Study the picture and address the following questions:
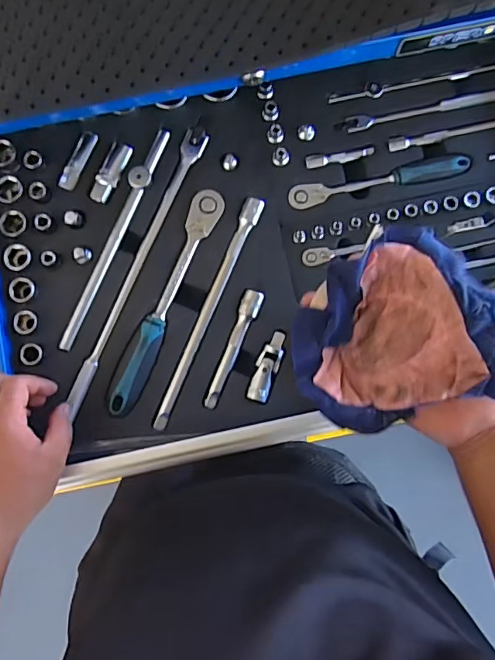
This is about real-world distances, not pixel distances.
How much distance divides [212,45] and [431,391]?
35.9 centimetres

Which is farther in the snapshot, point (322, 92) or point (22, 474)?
point (322, 92)

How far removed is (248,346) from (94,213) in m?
0.214

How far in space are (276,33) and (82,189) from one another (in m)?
0.248

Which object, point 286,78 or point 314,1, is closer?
point 314,1

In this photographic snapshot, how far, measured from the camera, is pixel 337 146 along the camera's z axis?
0.526m

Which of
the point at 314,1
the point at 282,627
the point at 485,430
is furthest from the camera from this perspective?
the point at 314,1

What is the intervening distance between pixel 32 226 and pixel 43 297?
7.5 centimetres

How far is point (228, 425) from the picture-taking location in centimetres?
49.3

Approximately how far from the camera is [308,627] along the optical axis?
0.259 meters

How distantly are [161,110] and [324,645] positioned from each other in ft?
1.631

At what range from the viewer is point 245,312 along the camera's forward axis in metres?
0.505

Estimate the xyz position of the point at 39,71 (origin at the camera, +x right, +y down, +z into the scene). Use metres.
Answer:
(-0.192, -0.238, 0.454)

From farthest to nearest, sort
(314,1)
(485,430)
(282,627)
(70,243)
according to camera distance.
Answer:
(70,243)
(314,1)
(485,430)
(282,627)

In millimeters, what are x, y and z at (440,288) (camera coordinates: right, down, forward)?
(136, -30, 354)

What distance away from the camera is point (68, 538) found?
0.585 m

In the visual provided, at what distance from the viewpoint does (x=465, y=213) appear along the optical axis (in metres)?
0.509

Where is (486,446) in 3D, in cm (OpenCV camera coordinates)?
(18.1, 8.7, 38.3)

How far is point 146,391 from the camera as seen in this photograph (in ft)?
1.629

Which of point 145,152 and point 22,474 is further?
point 145,152

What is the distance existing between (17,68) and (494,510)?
1.802 feet

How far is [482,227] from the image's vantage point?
19.94 inches

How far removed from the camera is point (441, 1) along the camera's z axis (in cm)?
42.8
